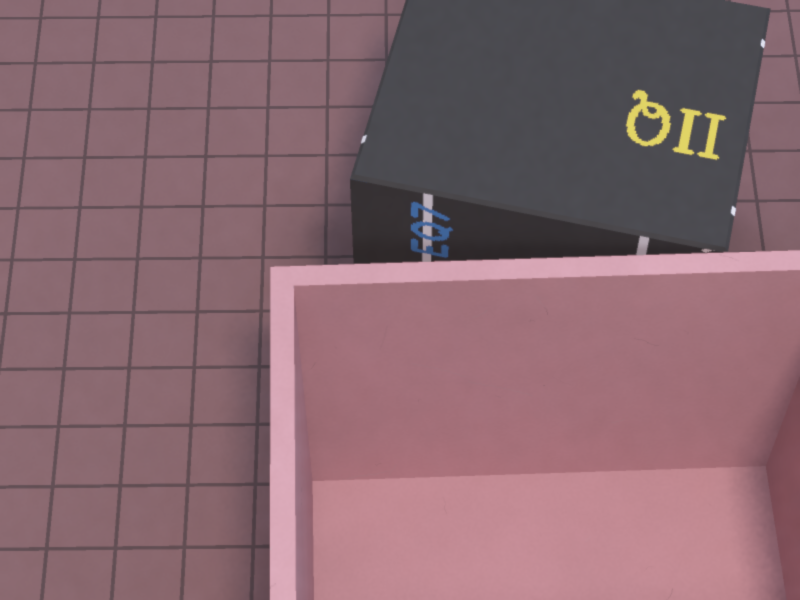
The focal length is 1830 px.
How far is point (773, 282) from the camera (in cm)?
36.1
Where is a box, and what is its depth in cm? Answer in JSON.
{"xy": [557, 130], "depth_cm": 38.5}
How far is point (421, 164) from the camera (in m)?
0.381
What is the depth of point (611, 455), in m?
0.424
